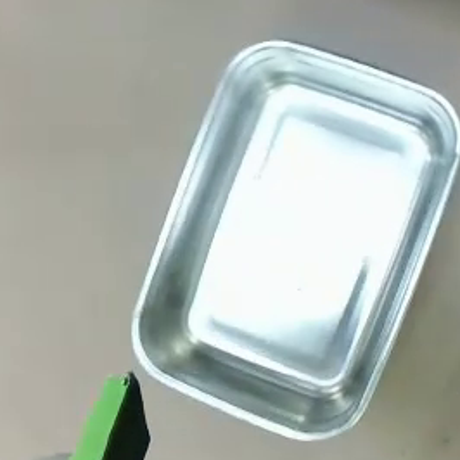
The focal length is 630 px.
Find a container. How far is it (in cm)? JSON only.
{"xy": [298, 230], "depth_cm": 35.8}
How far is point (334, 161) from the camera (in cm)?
35.7
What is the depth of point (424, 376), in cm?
34.2
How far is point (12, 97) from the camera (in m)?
0.397
